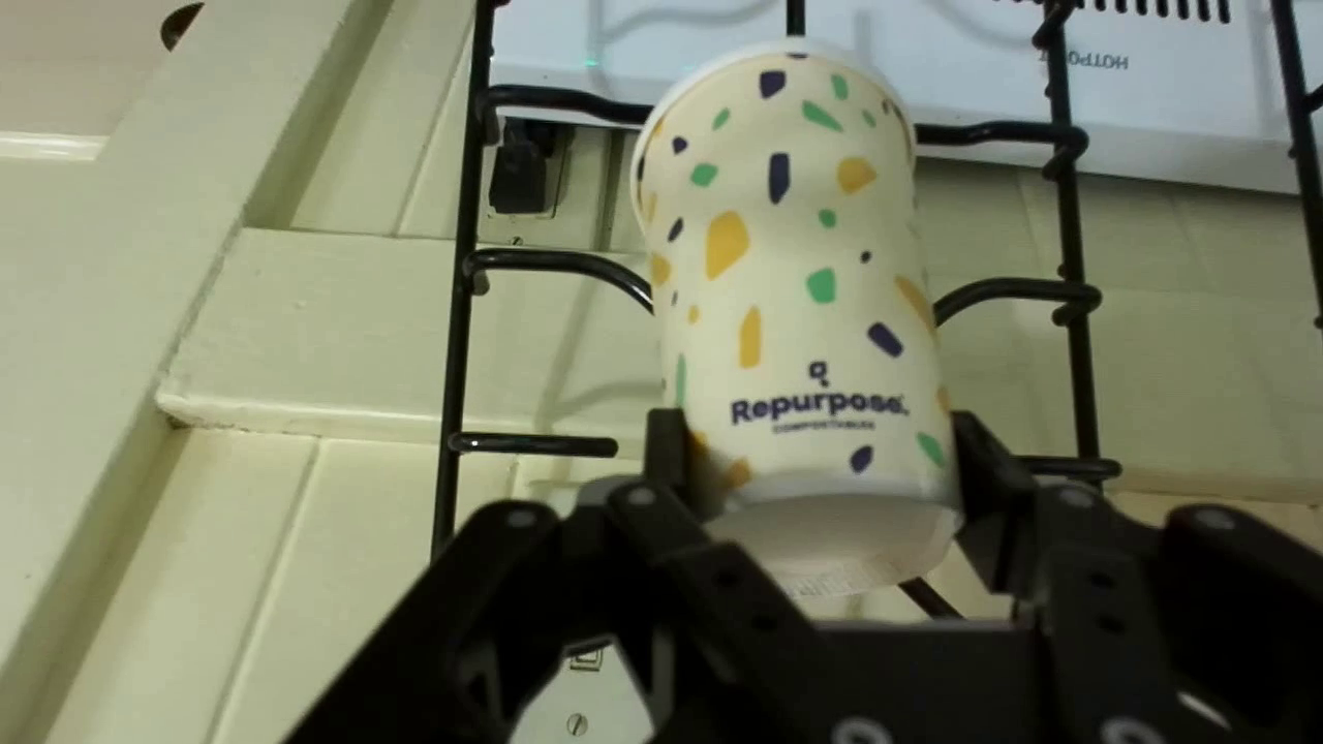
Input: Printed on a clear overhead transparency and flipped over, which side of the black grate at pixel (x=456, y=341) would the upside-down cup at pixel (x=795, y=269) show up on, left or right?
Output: left
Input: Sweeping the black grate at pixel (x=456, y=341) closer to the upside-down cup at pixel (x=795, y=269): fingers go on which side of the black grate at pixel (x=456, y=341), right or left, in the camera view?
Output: left
